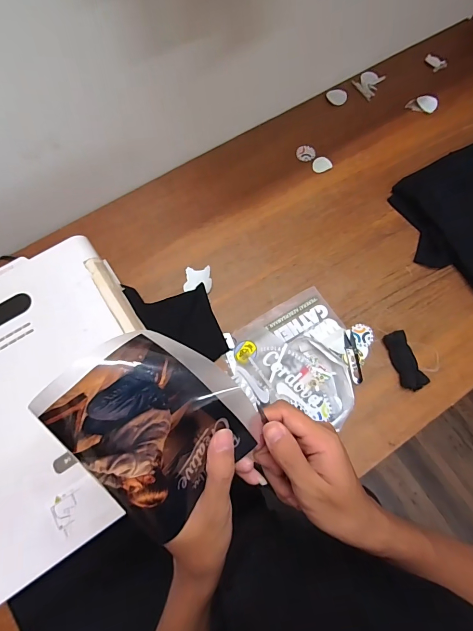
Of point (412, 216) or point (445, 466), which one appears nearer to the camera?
point (412, 216)

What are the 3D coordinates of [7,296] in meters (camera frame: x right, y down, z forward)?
(-0.439, -0.036, 0.662)

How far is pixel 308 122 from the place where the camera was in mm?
1037

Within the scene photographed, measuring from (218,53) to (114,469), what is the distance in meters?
0.923

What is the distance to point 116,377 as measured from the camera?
0.228m

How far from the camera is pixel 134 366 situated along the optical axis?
0.765 feet

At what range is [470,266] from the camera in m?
0.827

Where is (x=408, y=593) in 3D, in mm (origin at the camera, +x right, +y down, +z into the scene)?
(146, 237, 295)

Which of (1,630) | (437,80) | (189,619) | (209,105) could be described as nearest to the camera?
(189,619)

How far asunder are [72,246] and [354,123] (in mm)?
874

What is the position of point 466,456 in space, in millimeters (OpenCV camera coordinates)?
(955, 587, 1436)

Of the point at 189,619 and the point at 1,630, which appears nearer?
the point at 189,619

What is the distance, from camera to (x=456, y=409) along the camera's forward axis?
1507 mm

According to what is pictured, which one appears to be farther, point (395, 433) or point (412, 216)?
point (412, 216)

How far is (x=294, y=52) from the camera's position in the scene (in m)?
0.951

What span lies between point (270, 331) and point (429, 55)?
109.0cm

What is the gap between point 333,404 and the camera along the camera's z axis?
729mm

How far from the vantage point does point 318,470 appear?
0.264 m

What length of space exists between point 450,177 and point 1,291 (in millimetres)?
1050

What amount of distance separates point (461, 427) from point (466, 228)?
1.024m

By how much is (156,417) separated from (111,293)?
1.576ft

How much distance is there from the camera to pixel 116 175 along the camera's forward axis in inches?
35.48

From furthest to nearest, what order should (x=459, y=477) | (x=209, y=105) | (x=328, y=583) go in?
1. (x=459, y=477)
2. (x=209, y=105)
3. (x=328, y=583)
